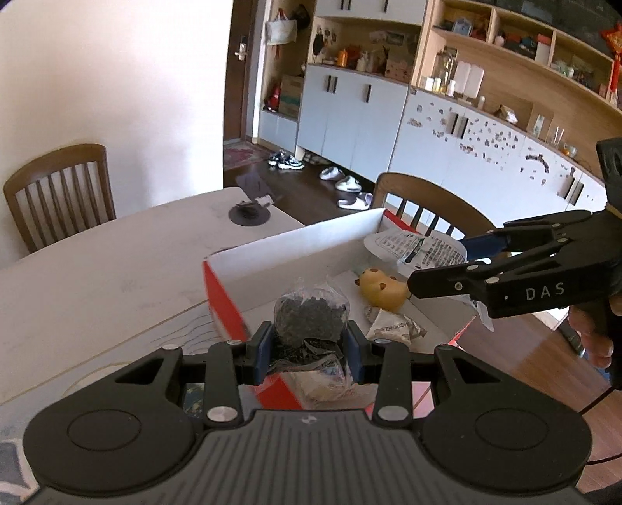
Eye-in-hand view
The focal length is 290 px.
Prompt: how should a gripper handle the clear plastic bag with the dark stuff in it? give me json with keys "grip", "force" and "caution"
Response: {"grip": "close the jaws on both sides of the bag", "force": "gentle", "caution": "don't squeeze hard or the thin plastic could tear and spill the contents"}

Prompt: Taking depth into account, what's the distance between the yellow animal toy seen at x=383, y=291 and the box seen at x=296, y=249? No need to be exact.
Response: approximately 130 mm

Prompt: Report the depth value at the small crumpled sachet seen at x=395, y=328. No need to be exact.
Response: approximately 334 mm

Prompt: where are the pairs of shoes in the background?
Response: they're on the floor next to the white cabinets.

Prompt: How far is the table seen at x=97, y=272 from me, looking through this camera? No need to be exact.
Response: approximately 382 mm

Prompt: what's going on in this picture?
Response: a black gripper is holding a clear bag of dark stuff over an open red and white box on a table, with a second gripper marked "das" on the right and chairs and white cabinets behind.

